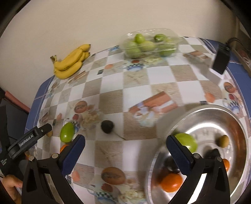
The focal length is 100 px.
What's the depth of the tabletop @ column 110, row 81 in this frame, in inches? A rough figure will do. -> 10 inches
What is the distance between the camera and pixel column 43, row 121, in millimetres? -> 311 millimetres
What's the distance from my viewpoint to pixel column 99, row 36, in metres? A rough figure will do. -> 0.32 metres
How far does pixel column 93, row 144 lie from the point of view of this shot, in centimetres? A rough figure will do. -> 20 centimetres
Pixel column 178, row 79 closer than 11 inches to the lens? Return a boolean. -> True
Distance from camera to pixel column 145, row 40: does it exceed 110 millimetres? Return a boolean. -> True
